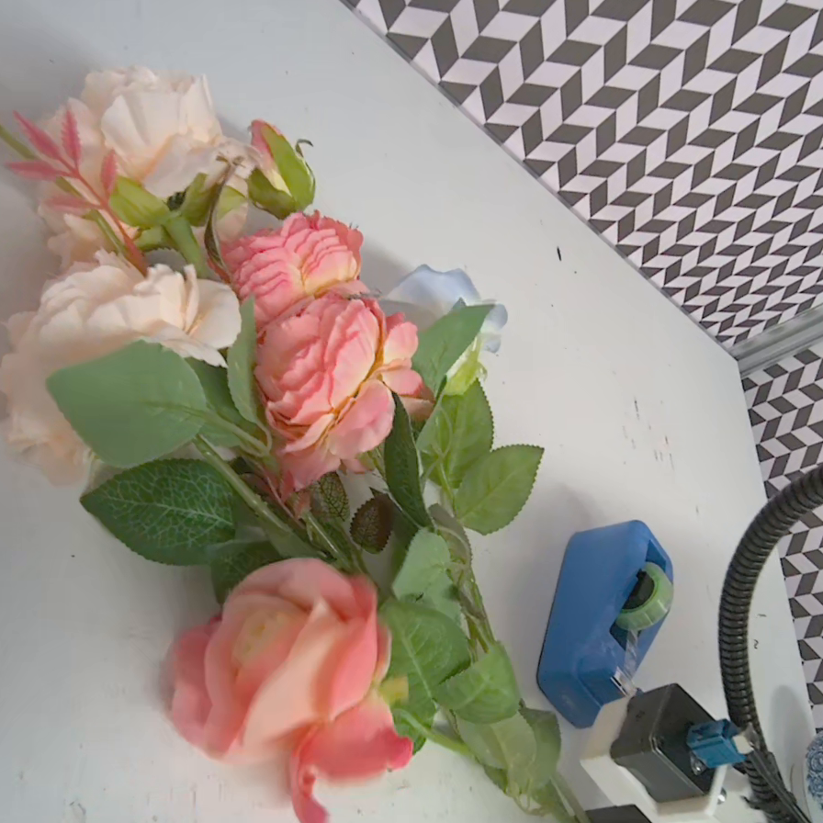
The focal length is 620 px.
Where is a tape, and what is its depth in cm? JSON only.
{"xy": [656, 598], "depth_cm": 35.8}
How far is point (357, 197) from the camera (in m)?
0.372
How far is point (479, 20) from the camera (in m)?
0.442
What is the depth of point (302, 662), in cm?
18.7
